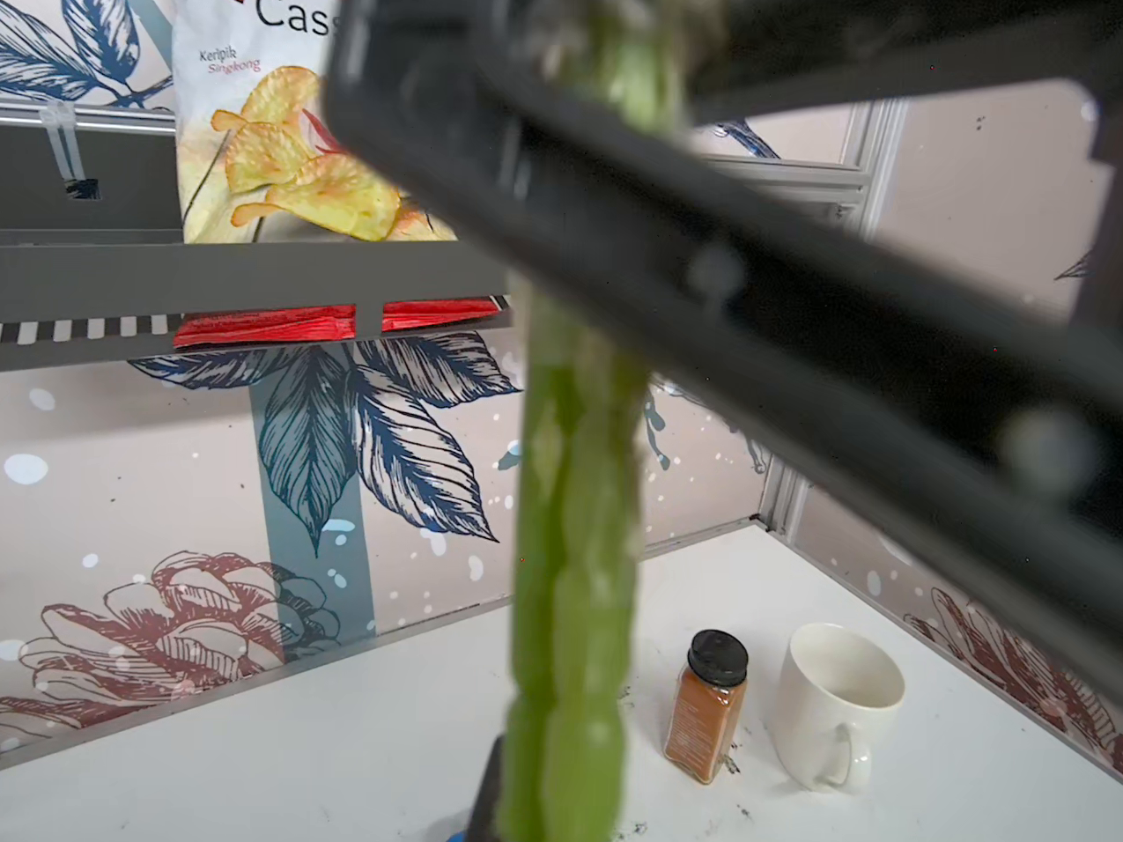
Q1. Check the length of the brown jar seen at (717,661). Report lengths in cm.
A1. about 11.4 centimeters

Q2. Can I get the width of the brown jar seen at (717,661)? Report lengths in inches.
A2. about 1.8 inches

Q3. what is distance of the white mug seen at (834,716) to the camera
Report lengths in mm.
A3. about 424 millimeters

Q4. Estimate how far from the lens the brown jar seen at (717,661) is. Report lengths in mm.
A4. about 441 millimeters

